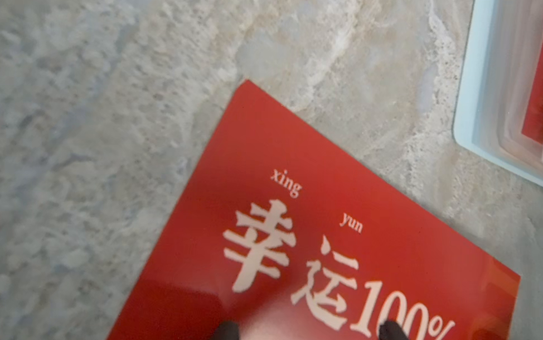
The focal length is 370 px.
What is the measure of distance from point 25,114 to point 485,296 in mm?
164

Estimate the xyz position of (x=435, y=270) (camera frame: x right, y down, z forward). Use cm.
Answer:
(6.1, 3.4, 13.7)

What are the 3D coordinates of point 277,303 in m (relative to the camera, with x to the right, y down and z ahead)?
(0.003, 0.034, 0.108)

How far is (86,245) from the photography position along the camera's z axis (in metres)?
0.086

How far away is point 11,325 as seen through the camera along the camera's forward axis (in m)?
0.081

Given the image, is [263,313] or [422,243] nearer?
[263,313]

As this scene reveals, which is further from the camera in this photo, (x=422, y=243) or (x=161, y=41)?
(x=422, y=243)

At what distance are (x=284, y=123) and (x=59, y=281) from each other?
6.1cm

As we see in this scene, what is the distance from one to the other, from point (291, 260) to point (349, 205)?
0.079ft

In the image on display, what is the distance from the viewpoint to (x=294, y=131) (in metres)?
0.107

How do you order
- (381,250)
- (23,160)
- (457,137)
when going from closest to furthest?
1. (23,160)
2. (381,250)
3. (457,137)

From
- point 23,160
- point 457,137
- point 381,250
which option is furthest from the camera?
point 457,137

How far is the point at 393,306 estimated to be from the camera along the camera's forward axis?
0.128 meters

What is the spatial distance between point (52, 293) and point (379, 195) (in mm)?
90

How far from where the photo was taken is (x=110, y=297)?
89 mm

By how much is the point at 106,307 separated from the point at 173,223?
0.021 metres

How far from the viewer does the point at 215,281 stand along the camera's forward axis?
0.099 meters

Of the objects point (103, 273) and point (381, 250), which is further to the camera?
point (381, 250)

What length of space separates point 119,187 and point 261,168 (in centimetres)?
3.4

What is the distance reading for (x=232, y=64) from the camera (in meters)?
0.097

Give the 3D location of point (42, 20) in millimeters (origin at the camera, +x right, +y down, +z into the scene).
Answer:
(-45, -28, 76)

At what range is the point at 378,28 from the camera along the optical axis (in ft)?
0.397

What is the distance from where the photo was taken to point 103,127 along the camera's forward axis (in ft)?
0.276
